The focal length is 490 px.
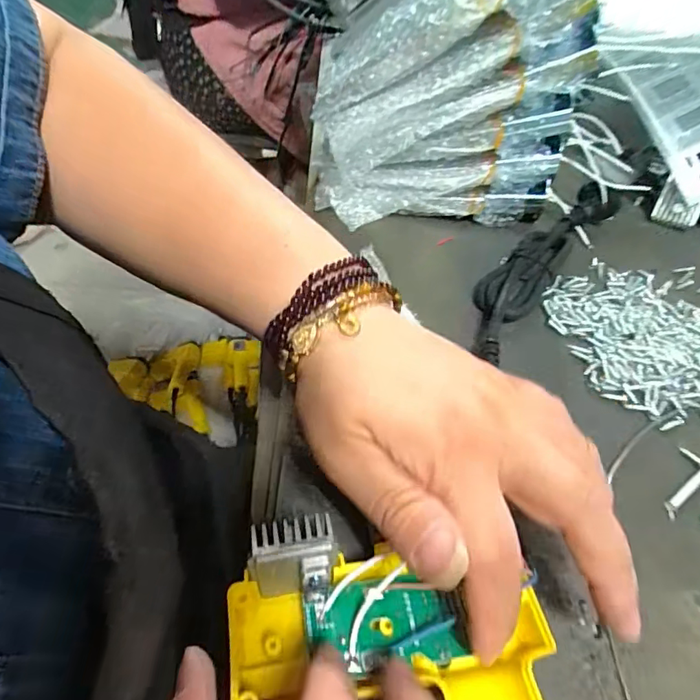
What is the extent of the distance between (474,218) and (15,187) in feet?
0.994

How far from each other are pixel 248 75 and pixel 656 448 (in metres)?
0.793

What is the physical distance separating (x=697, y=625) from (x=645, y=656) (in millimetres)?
34

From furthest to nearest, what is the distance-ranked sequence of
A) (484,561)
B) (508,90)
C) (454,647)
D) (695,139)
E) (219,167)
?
(695,139)
(508,90)
(219,167)
(454,647)
(484,561)

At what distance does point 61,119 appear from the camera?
23.9 cm

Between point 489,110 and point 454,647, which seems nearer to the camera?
point 454,647

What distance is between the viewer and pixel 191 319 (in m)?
1.225

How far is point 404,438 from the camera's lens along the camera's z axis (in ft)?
0.533

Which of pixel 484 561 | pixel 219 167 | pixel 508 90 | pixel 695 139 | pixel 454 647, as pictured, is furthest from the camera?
pixel 695 139

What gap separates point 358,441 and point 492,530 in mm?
52

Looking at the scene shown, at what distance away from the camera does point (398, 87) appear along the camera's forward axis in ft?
1.048

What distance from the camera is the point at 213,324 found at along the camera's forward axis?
122.0 centimetres

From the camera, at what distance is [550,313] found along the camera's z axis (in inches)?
12.97

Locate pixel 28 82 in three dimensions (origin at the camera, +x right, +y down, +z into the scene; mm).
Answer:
(-138, -114, 208)

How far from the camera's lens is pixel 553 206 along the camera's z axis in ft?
1.297

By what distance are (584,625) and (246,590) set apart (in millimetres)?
139

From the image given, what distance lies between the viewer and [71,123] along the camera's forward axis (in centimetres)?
23.9

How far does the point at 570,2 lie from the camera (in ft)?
0.947

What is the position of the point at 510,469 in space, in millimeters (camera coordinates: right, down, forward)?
(55, 41, 167)

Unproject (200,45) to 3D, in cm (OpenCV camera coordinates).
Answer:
(-26.7, -54.3, 86.7)

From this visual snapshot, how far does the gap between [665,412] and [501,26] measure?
252mm

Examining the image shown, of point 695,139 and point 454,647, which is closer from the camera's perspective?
point 454,647

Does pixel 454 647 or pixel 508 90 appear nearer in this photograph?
pixel 454 647
